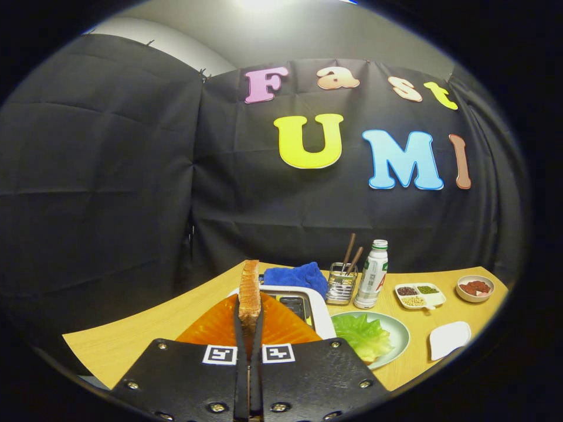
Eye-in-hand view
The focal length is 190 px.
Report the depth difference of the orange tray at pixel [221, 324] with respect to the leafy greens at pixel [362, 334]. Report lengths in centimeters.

-17.8 cm.

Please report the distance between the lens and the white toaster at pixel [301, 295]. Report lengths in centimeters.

22.4 cm.

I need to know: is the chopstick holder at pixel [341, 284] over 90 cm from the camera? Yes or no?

No.

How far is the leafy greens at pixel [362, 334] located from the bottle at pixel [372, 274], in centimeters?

16.9 cm.

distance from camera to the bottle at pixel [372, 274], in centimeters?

39.2 cm.

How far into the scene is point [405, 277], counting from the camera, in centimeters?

55.0 cm.

